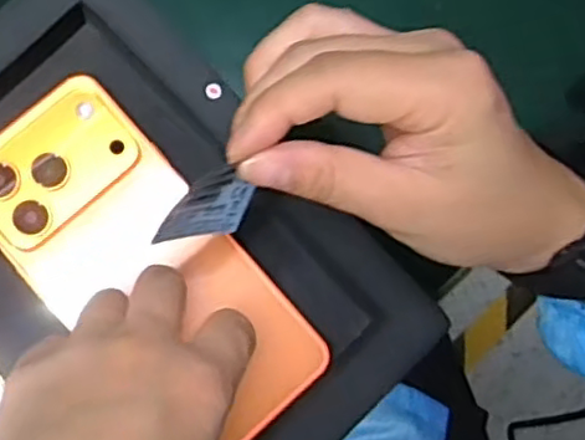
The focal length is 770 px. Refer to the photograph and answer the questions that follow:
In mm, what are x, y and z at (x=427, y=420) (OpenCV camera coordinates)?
(91, 138, 548)

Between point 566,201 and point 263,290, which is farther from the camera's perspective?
point 263,290

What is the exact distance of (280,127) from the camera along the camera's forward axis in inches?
9.18

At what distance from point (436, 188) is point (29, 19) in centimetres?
18.0

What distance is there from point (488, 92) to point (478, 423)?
401mm

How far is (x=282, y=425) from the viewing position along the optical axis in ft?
1.042

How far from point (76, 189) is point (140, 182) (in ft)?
0.089

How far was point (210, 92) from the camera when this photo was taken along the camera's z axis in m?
0.316

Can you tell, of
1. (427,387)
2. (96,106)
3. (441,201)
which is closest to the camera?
(441,201)

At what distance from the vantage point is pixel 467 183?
24.5 centimetres

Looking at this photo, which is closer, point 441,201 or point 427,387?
point 441,201

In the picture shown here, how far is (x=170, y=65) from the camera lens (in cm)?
31.5

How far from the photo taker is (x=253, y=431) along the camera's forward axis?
318 millimetres

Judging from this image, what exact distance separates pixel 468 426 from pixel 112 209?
35.3 centimetres

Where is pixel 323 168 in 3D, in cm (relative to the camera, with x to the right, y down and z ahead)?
(0.9, -1.6, 24.1)

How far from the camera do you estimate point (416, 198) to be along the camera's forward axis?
0.800 ft

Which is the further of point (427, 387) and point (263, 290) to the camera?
point (427, 387)

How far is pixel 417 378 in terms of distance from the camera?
0.562 meters

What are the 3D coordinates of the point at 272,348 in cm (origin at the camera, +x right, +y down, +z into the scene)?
(-0.9, 5.3, 32.2)

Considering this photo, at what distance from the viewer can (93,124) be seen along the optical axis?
12.49 inches

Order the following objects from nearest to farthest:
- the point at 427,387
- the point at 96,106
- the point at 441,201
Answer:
the point at 441,201
the point at 96,106
the point at 427,387

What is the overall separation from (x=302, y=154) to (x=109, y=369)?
91mm

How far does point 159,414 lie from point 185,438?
0.037 feet
